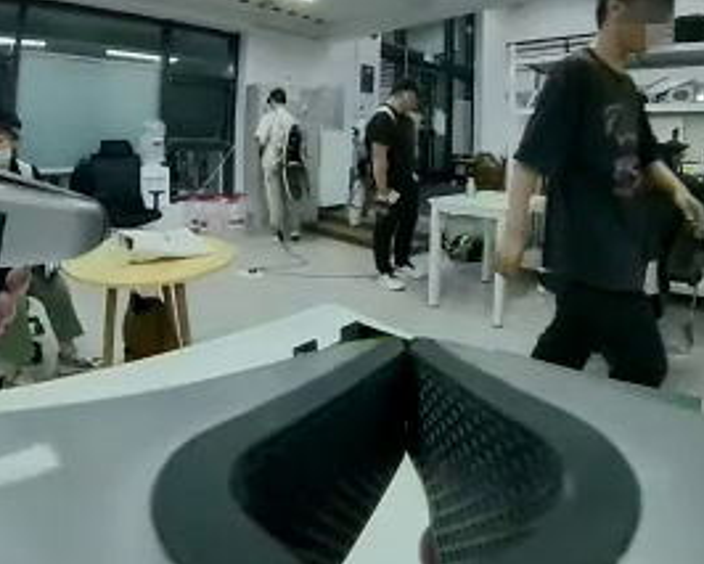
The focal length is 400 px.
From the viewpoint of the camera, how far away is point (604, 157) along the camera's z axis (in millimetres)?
843

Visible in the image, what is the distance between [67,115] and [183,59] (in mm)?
1548

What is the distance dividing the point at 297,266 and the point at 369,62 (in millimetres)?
3597

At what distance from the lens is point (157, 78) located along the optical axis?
424.7 centimetres

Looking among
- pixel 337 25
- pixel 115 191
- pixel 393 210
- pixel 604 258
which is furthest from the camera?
pixel 337 25

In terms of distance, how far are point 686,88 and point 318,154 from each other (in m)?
4.162

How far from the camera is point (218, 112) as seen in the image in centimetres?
485.4

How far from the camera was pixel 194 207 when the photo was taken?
443.4 cm

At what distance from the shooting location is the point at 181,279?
1.225 meters

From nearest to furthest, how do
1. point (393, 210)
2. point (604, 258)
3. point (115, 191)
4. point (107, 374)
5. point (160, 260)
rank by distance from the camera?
point (107, 374) < point (604, 258) < point (160, 260) < point (393, 210) < point (115, 191)

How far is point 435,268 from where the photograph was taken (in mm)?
2721

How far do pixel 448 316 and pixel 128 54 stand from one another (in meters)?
4.497

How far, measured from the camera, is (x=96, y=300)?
8.984ft

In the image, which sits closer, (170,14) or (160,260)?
(160,260)

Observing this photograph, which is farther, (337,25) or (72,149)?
(337,25)

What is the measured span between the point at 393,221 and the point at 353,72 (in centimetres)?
339.6

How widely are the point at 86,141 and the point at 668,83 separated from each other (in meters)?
5.624

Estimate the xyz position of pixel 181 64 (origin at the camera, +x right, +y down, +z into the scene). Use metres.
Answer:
(-2.224, -2.539, 4.354)

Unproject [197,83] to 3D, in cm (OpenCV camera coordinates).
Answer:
(-205.3, -238.6, 456.0)

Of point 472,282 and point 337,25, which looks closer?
point 472,282

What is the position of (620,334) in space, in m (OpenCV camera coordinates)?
(0.706, 0.182, 0.966)

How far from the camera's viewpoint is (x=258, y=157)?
475.9 cm

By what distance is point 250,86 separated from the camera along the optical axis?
4556 mm
